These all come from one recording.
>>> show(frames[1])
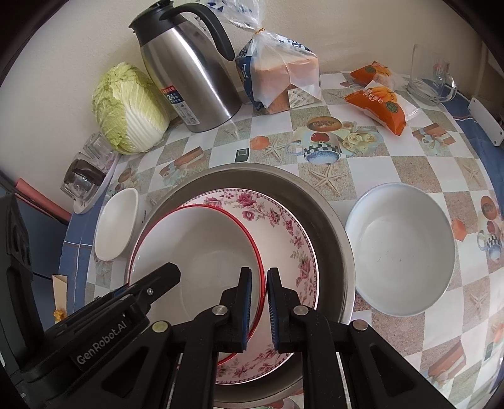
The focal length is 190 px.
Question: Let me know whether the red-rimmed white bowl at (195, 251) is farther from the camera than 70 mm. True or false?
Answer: true

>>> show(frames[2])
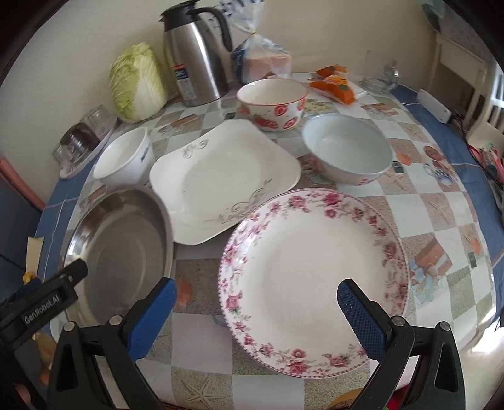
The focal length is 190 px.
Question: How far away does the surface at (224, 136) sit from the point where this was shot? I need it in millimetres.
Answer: 260 mm

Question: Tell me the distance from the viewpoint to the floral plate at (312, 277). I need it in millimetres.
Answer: 167 mm

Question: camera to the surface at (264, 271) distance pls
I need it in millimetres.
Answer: 172 mm

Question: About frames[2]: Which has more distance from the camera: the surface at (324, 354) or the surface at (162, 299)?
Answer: the surface at (324, 354)

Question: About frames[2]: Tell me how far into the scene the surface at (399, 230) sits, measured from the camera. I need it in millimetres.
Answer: 179 mm

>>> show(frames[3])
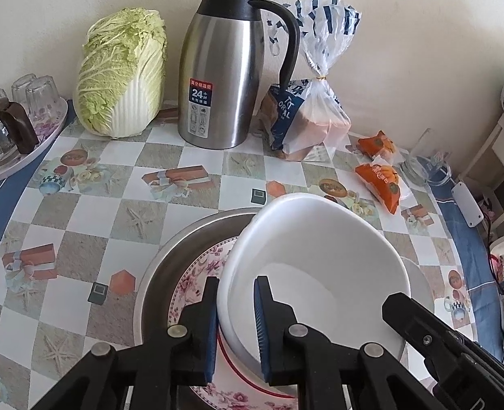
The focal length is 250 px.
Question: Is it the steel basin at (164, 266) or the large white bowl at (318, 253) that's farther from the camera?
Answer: the steel basin

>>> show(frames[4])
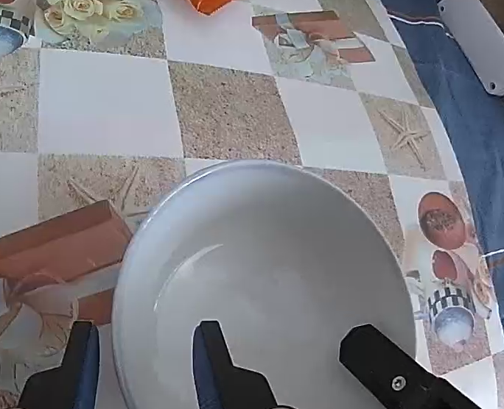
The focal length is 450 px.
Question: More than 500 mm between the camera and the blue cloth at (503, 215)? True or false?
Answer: false

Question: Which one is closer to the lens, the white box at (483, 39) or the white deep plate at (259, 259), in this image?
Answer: the white deep plate

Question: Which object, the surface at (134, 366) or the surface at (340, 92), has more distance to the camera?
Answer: the surface at (340, 92)

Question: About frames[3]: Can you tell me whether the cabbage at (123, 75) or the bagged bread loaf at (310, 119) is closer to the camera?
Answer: the cabbage

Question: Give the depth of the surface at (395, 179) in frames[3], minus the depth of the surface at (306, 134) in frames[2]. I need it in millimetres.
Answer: 186 mm

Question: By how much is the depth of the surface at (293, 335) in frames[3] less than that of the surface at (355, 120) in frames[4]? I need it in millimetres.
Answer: 205 mm

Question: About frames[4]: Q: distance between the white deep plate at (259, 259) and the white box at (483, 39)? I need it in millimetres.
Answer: 390 mm

